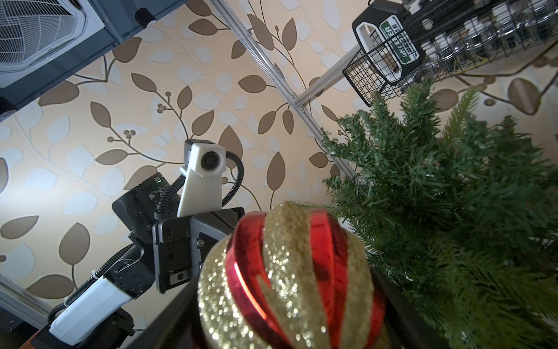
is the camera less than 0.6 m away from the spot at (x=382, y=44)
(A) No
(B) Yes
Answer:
B
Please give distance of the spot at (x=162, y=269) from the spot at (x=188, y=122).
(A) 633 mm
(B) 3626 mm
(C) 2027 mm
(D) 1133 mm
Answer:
A
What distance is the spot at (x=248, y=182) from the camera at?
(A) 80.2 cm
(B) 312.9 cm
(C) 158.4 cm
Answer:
A
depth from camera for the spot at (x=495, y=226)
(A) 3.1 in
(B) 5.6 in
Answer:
B
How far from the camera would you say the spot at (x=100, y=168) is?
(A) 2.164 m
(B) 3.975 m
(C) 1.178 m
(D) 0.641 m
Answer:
D
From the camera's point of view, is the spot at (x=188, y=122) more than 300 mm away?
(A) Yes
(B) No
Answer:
A
